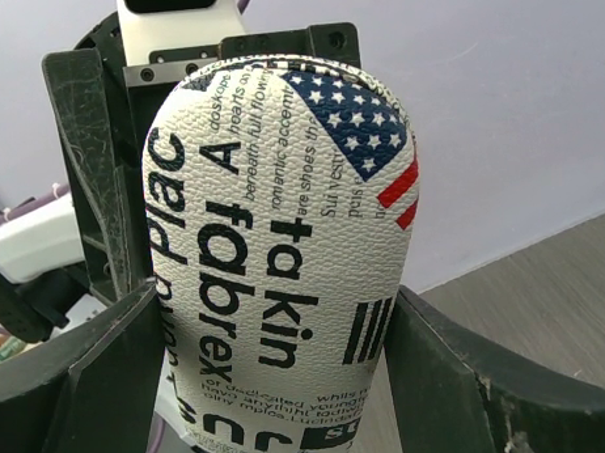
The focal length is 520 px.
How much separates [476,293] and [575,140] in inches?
10.87

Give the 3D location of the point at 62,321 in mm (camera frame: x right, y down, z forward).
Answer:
(-242, 96, 505)

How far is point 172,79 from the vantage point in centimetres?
22.7

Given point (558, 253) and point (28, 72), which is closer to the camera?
point (28, 72)

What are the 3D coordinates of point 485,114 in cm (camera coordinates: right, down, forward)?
(26.3, -16.1, 75.2)

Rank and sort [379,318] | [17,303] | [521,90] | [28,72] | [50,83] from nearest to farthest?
[379,318], [50,83], [17,303], [28,72], [521,90]

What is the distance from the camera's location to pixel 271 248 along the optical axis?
11.3 centimetres

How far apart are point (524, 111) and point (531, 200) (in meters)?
0.145

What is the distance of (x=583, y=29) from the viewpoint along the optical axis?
27.93 inches

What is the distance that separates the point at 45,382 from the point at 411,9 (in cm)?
70.1

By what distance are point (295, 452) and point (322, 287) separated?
0.066m

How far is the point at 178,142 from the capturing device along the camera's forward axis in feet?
0.339

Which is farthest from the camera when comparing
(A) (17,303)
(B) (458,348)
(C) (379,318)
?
(A) (17,303)

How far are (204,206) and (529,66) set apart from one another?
0.736m

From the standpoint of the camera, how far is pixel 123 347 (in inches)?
4.11

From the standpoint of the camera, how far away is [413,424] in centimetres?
11.5

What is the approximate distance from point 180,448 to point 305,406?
0.703m

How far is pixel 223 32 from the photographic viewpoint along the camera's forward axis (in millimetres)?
237

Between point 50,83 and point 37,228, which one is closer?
point 50,83

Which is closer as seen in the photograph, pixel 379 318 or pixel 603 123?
pixel 379 318

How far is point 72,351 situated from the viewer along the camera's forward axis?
90 mm

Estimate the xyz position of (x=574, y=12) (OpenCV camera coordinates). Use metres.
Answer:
(0.362, -0.286, 0.698)

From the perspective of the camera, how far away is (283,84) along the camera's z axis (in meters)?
0.099
